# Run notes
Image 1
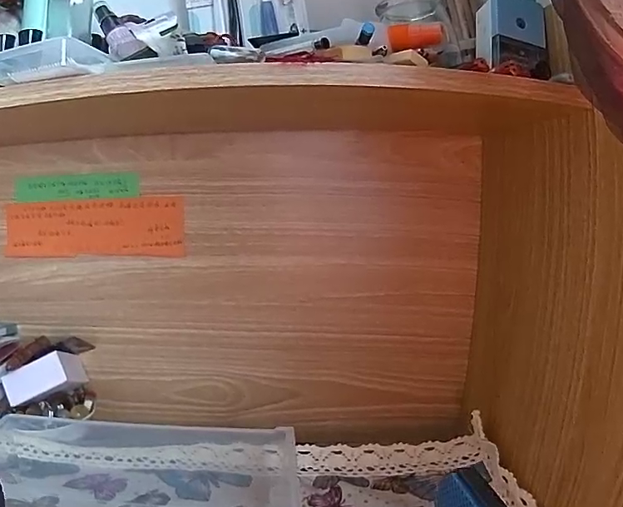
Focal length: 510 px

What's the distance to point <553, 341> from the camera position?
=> 37.4 centimetres
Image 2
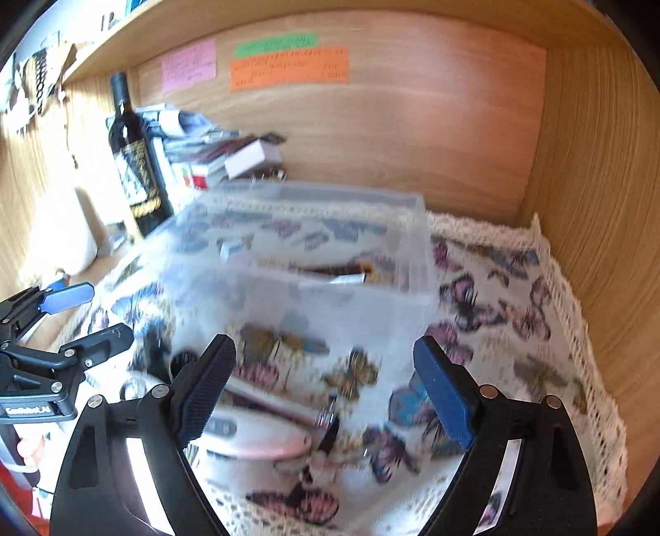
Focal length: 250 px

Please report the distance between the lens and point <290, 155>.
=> 40.7 centimetres
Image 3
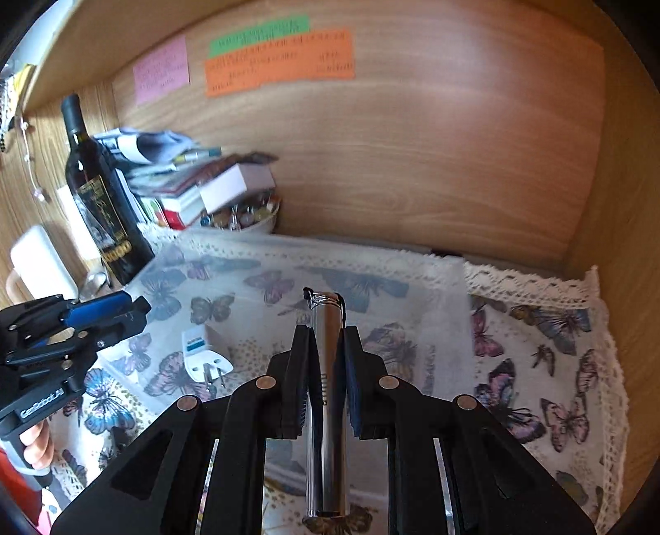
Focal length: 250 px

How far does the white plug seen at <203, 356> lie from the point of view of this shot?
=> 16.3 centimetres
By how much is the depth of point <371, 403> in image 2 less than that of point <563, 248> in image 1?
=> 20.2 centimetres
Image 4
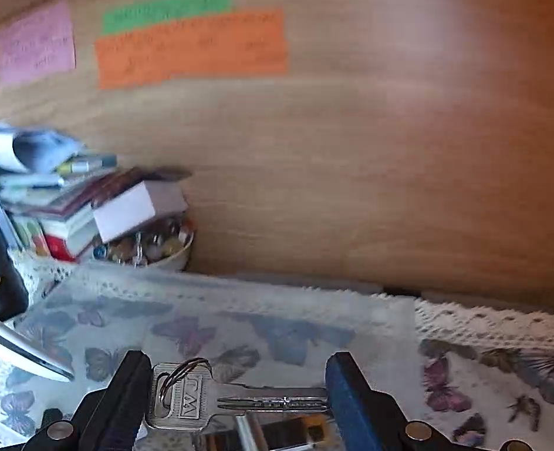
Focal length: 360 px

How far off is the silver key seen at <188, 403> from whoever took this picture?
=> 10.2 centimetres
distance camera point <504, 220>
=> 31.6 centimetres
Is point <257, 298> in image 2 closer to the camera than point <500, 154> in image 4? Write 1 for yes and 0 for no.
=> 1
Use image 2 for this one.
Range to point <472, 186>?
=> 35.1 centimetres
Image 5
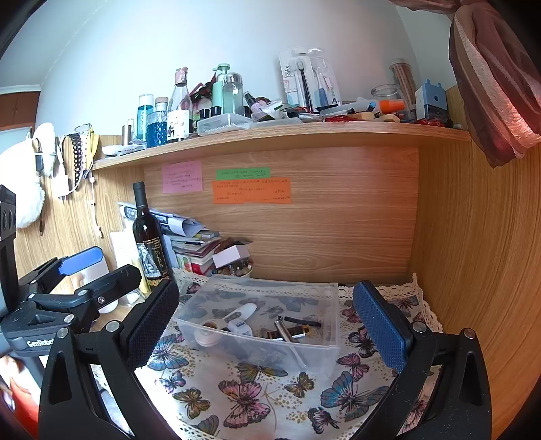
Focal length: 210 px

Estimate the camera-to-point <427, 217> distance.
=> 34.8 centimetres
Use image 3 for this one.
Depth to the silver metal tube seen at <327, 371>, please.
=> 10.2 centimetres
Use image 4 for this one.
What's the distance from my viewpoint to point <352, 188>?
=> 34.6 centimetres
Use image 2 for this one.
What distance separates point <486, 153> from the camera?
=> 30.9 centimetres
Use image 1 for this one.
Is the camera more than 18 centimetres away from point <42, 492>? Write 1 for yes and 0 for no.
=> 1
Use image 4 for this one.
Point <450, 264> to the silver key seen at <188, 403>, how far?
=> 32.8 centimetres
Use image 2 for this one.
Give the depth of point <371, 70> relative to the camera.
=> 28.2 centimetres
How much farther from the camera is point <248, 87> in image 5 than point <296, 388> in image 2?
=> 28.1 centimetres
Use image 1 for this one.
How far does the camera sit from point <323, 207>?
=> 53.1 centimetres
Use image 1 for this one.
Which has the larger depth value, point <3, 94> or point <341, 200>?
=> Point <341, 200>
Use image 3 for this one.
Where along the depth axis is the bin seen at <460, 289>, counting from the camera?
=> 23.9 centimetres
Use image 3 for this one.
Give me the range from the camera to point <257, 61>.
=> 22.1 centimetres
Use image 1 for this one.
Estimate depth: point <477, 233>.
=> 54.3 centimetres
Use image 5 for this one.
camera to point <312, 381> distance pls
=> 23.6 centimetres
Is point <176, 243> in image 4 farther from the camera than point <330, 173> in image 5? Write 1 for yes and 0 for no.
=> 0
